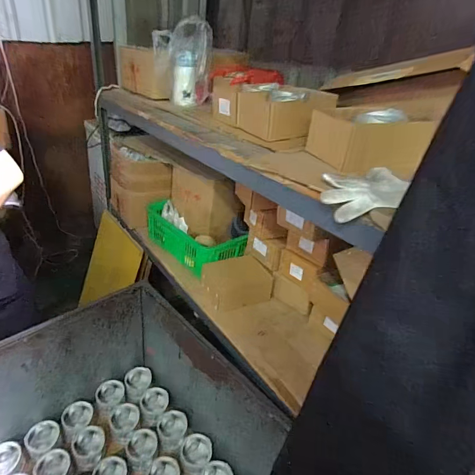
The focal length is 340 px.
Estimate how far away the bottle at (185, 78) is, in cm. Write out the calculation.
Endpoints: (185, 50), (184, 106)
Real span ≈ 20.3 cm
Span in pixels = √((185 - 184)² + (106 - 50)²) = 56 px
Depth = focal length × real span / span in pixels = 340 × 20.3 / 56 = 123.2 cm
